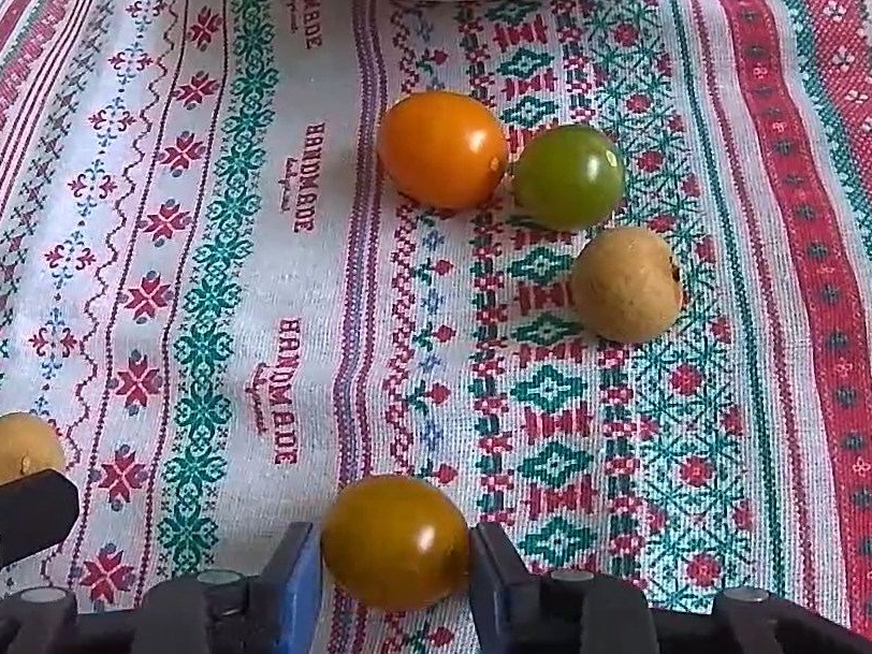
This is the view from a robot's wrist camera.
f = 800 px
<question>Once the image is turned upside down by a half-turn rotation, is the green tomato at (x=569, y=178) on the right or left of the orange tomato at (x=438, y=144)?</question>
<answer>Left.</answer>
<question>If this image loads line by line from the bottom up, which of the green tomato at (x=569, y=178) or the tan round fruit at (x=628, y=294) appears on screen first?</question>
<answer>The tan round fruit.</answer>
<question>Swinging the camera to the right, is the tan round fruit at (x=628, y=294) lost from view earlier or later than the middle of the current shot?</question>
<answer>Later.</answer>
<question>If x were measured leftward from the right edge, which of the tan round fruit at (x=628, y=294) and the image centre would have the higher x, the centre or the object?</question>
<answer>The centre.</answer>
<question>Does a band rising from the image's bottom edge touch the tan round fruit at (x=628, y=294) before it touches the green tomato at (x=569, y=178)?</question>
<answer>Yes.</answer>
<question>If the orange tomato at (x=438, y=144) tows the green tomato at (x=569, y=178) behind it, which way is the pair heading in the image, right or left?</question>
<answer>Left.</answer>
